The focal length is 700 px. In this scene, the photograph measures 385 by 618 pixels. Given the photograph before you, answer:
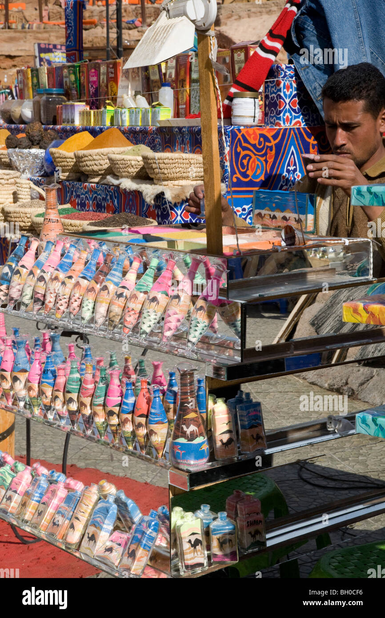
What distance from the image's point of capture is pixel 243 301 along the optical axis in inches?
60.7

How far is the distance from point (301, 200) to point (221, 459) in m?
1.07

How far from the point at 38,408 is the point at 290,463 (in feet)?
2.76

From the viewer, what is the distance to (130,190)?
503 centimetres

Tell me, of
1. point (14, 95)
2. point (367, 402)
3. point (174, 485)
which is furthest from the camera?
point (14, 95)

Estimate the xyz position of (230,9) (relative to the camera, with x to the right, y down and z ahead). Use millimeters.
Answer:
(783, -6171, 14375)

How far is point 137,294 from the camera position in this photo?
6.02ft

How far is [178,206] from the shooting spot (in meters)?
4.71

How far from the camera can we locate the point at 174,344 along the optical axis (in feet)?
5.65

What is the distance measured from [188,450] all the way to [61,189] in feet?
16.4

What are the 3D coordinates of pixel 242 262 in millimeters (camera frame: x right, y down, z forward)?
(115, -108, 1605)

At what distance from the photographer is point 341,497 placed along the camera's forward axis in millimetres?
1942

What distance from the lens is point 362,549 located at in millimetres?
1802

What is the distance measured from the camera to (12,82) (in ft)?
53.9

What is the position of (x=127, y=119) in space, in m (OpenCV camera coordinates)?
(-0.56, -1.64, 6.05)

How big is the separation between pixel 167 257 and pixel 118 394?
1.31 feet

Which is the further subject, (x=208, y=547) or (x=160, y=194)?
(x=160, y=194)

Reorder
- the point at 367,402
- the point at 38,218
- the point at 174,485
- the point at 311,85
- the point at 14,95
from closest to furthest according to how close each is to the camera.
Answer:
the point at 174,485, the point at 367,402, the point at 311,85, the point at 38,218, the point at 14,95

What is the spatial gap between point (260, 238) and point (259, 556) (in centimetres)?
85

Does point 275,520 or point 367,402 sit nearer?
point 275,520

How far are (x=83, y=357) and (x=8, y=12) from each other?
18605 mm

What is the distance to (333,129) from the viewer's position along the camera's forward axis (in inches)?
94.9
